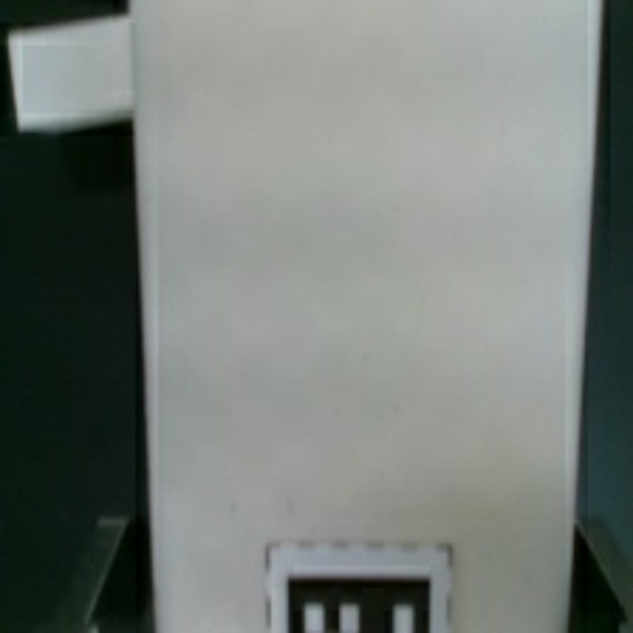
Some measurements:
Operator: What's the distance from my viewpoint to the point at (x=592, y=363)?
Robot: About 242 millimetres.
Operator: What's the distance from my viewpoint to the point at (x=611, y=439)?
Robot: About 247 millimetres.
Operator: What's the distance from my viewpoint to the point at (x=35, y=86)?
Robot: About 181 millimetres.
